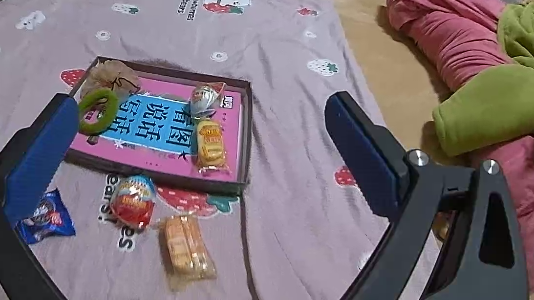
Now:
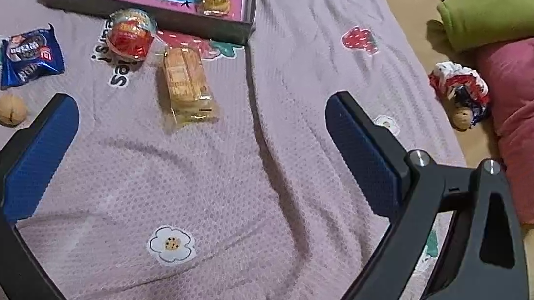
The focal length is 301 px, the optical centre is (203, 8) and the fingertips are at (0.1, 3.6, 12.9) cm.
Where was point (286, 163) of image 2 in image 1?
out of view
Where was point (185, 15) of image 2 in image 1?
[183, 178]
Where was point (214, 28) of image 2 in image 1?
[210, 186]
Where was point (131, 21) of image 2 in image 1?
[132, 194]
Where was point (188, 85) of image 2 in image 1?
[188, 256]
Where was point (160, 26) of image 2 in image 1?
[159, 184]
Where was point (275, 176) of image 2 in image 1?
out of view
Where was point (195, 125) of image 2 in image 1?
[196, 283]
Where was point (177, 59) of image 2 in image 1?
[177, 230]
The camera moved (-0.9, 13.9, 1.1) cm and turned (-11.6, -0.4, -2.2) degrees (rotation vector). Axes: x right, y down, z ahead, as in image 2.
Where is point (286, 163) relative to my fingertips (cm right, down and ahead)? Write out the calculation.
Same point in image 1: out of view, so can't triangulate
Estimated depth: about 24.1 cm
Right of the camera: about 7.5 cm
Down from the camera: about 14.1 cm
From the fingertips = (right, down, depth) - fingertips = (7.5, 14.1, 24.1) - (0.1, 3.6, 12.9) = (7.4, 10.5, 11.2) cm
Between the fingers? no
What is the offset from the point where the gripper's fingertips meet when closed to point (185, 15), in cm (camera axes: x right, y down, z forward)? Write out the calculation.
Same point in image 1: (183, 178)
Lens distortion: too large to triangulate
Estimated depth: about 37.8 cm
Right of the camera = (x - centre x) * depth / focal length = (185 - 203) * 37.8 / 301 = -2.3 cm
Down from the camera = (y - centre y) * depth / focal length = (15 - 8) * 37.8 / 301 = 0.9 cm
From the fingertips = (right, down, depth) - fingertips = (-2.3, 0.9, 37.8) - (0.1, 3.6, 12.9) = (-2.4, -2.7, 24.9) cm
Between the fingers? no
